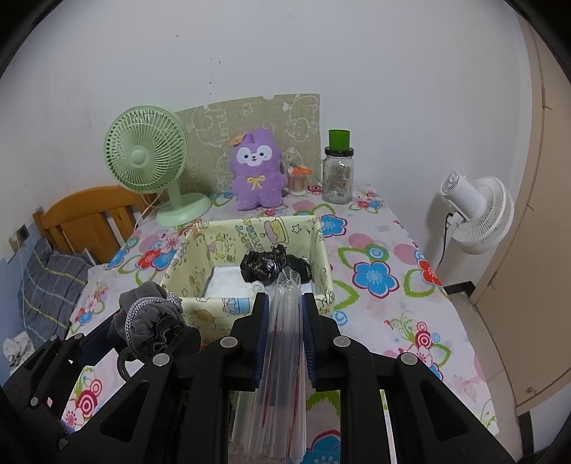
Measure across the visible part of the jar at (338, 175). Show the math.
Real size ≈ 7.6 cm
Opposite edges: (322, 175), (353, 176)
Size in the image = √((353 - 322)² + (176 - 175)²) = 31 px
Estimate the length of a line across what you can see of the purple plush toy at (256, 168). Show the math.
Real size ≈ 12.2 cm
Opposite edges: (232, 171), (279, 167)
Size in the image = √((279 - 232)² + (171 - 167)²) = 47 px
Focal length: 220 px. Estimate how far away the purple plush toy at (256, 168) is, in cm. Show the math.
Depth = focal length · real size / size in the image = 220 · 12.2 / 47 = 57.1 cm
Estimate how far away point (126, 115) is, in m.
0.314
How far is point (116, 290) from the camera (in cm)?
35.0
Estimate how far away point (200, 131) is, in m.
0.557
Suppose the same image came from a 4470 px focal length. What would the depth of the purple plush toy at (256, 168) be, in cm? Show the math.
Depth = focal length · real size / size in the image = 4470 · 12.2 / 47 = 1160.3 cm
